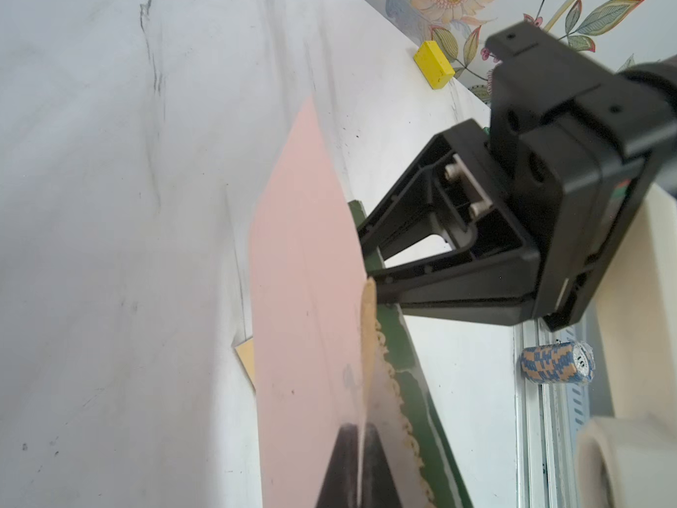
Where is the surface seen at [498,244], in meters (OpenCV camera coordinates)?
(0.053, -0.003, 0.106)

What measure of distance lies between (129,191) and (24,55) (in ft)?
0.39

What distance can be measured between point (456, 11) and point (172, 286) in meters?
0.60

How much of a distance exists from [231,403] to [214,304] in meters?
0.07

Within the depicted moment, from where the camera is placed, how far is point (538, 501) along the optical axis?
0.31 m

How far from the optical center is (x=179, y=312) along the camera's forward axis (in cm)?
23.6

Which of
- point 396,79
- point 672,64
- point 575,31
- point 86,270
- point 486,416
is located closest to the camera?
point 672,64

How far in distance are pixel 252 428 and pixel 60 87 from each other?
270 millimetres

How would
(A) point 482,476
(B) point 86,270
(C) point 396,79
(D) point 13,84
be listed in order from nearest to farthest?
(B) point 86,270 → (D) point 13,84 → (A) point 482,476 → (C) point 396,79

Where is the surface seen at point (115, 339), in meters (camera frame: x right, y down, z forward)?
(-0.137, 0.050, 0.214)

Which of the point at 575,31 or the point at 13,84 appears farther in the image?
the point at 575,31

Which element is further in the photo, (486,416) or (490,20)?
(490,20)

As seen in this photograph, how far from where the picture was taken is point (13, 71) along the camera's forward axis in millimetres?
249

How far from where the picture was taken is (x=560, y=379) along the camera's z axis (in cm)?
33.8

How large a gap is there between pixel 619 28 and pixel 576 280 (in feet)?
2.10

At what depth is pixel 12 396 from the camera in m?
0.19

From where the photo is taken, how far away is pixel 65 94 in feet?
0.85

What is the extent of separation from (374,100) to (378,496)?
43.5cm

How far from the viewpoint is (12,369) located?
0.623 feet

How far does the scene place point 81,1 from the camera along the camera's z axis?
0.29 metres

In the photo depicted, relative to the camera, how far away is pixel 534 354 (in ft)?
1.18

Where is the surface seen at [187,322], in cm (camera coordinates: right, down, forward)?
(-10.3, 4.4, 23.5)
